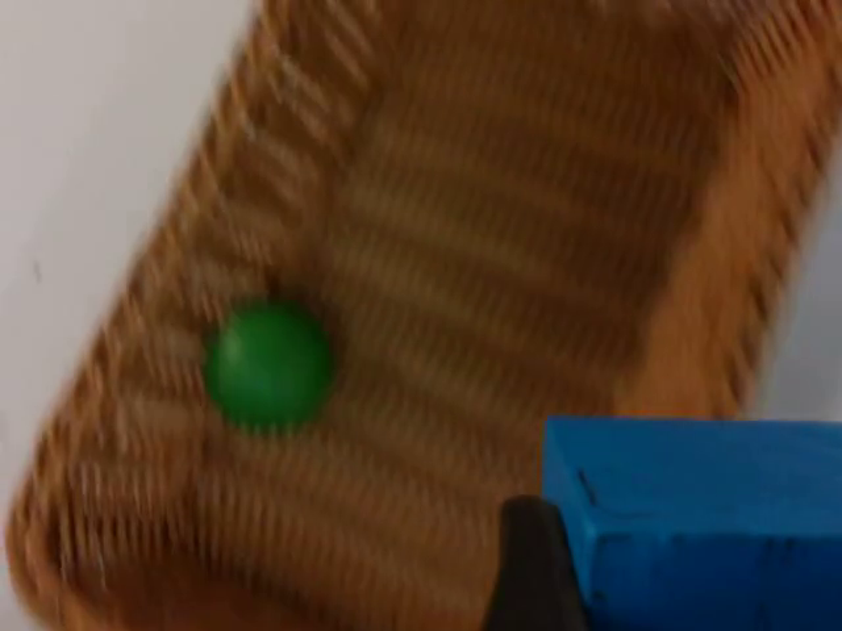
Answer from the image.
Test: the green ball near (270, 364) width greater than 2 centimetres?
Yep
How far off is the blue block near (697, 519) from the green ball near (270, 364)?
About 18.1 centimetres
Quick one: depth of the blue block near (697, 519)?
About 10.2 centimetres
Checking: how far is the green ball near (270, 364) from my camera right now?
About 26.1 centimetres
